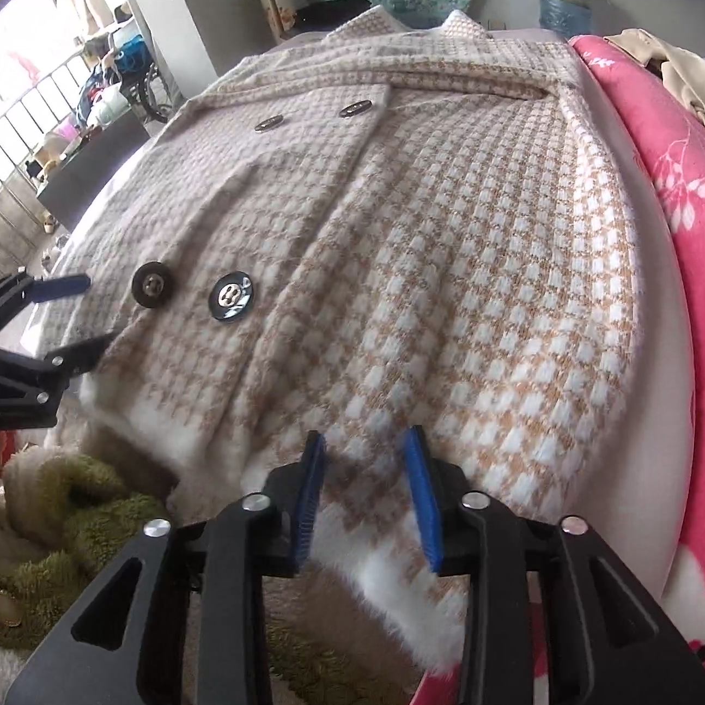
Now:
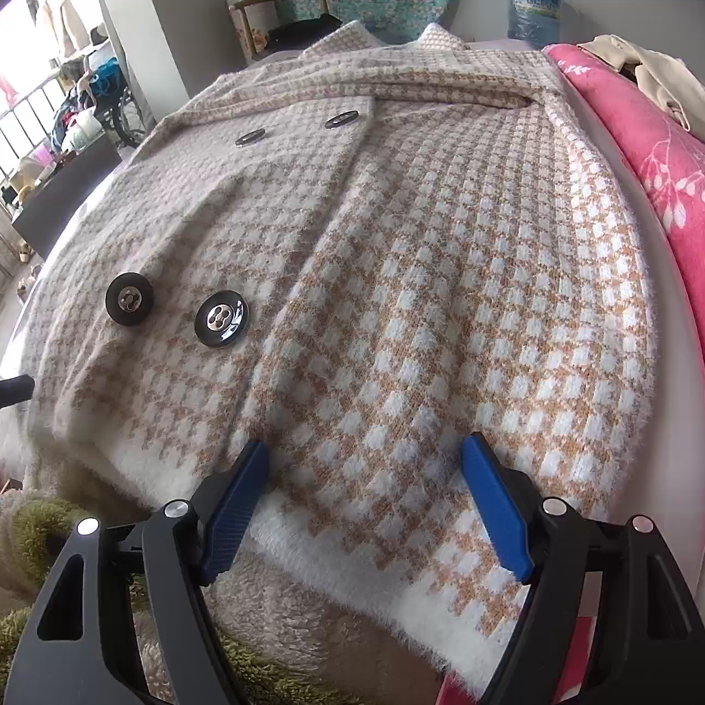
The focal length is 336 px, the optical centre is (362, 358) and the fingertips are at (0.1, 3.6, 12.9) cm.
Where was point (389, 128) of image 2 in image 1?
[401, 118]
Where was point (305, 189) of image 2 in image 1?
[313, 178]
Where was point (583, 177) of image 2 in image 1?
[587, 171]
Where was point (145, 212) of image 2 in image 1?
[168, 194]
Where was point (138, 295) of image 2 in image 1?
[160, 280]
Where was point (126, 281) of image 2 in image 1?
[150, 269]
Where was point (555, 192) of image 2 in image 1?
[559, 184]
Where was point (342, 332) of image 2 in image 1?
[336, 312]
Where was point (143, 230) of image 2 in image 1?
[166, 213]
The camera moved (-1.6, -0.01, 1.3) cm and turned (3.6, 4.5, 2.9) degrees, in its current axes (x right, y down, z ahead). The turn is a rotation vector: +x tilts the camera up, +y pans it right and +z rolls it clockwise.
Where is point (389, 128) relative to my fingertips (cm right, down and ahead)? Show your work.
In image 1: (401, 118)
Lens distortion: noticeable, but triangulation still works here
Corrected for the turn = (401, 118) rotated by (-3.6, -4.5, -2.9) degrees = (362, 149)
Shift in x = 362 - 389 = -27 px
Pixels from centre = 362 - 362 = 0 px
Depth = (focal length * move right - pixels from centre * move ahead) / shift = (336 * (-1.6) - 0 * 1.3) / (-27) = (-537.6 - 0) / (-27) = -537.6 / (-27) = 19.9 cm
Right of the camera ~ 1.9 cm
Down from the camera ~ -16.4 cm
From the fingertips = (right, down, depth) - fingertips = (1.9, -16.4, 19.9) - (0.1, 3.6, 12.9) = (1.8, -20.0, 7.0) cm
If I closed now, would that point be between the fingertips? no
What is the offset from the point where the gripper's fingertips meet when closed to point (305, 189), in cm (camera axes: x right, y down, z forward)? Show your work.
In image 1: (313, 178)
Lens distortion: noticeable, but triangulation still works here
Corrected for the turn = (313, 178) rotated by (-3.6, -4.5, -2.9) degrees = (279, 205)
Shift in x = 279 - 305 = -26 px
Pixels from centre = 279 - 362 = -83 px
Depth = (focal length * move right - pixels from centre * move ahead) / shift = (336 * (-1.6) - (-83) * 1.3) / (-26) = (-537.6 - (-107.9)) / (-26) = -429.7 / (-26) = 16.5 cm
Right of the camera ~ -3.1 cm
Down from the camera ~ -9.2 cm
From the fingertips = (right, down, depth) - fingertips = (-3.1, -9.2, 16.5) - (0.1, 3.6, 12.9) = (-3.2, -12.8, 3.6) cm
If I closed now, would that point be between the fingertips? no
